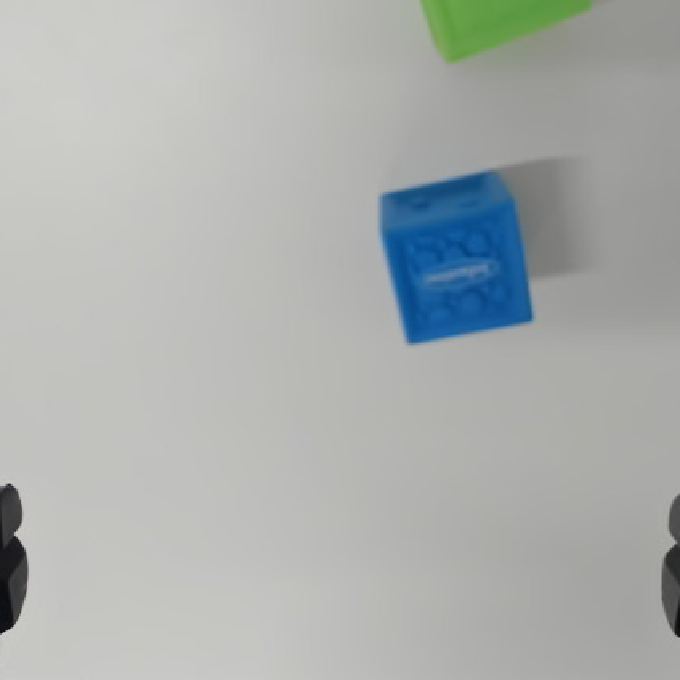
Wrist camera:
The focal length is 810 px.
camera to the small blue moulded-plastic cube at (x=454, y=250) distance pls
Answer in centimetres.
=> Maybe 32.3 cm.
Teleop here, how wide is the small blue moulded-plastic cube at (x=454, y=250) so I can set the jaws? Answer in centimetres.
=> Somewhere near 5.3 cm.
